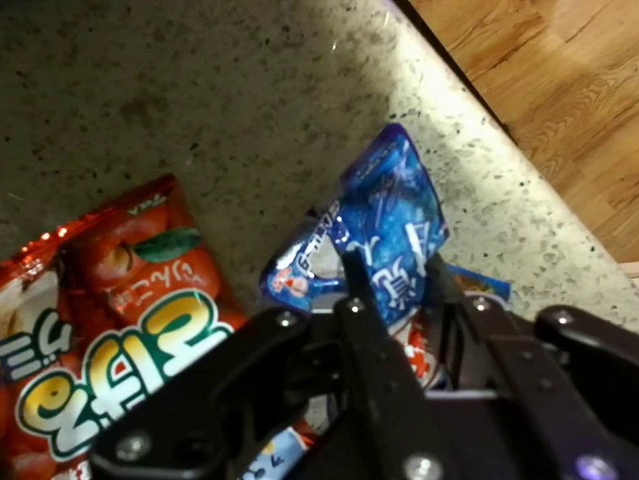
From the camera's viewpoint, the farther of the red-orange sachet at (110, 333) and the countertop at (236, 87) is the countertop.
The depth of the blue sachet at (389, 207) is 17.0 centimetres.
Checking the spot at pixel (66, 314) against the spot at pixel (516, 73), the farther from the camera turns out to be the spot at pixel (516, 73).
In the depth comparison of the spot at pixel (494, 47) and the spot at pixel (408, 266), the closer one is the spot at pixel (408, 266).
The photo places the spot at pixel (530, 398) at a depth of 8.9 centimetres.
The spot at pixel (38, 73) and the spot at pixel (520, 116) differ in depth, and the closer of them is the spot at pixel (38, 73).
